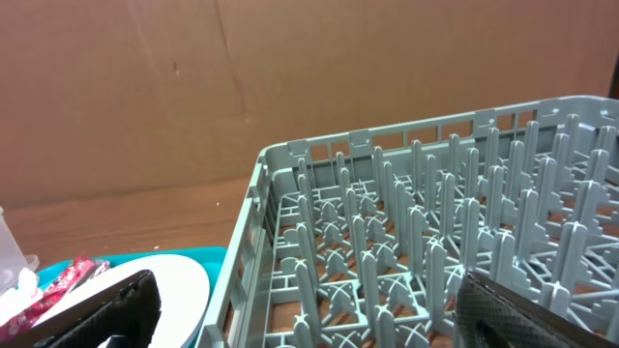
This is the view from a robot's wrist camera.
distance left right from fingers to the grey dish rack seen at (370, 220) in inches? A rough figure will do. -> 3 inches right
How far am I from the red wrapper, measured at the fingertips in inches? A rough figure will do. -> 16 inches
What forward distance along the gripper's axis separates the fingertips from the grey dish rack in inches? A rough figure will do. -> 10 inches
